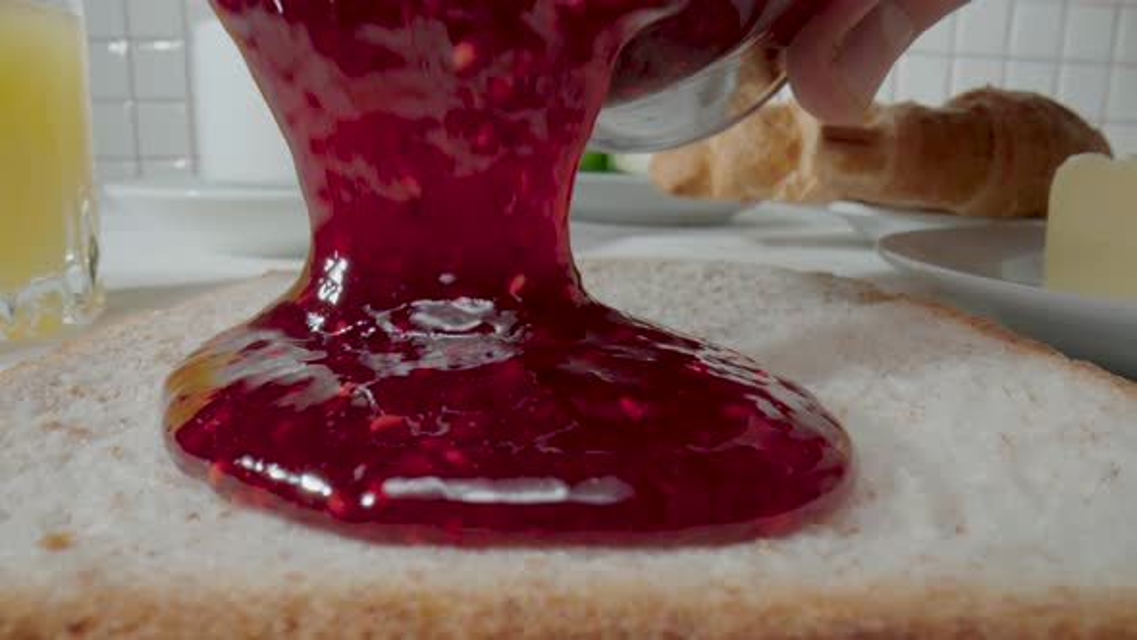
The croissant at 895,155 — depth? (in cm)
47.1

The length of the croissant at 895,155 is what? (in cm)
14.0

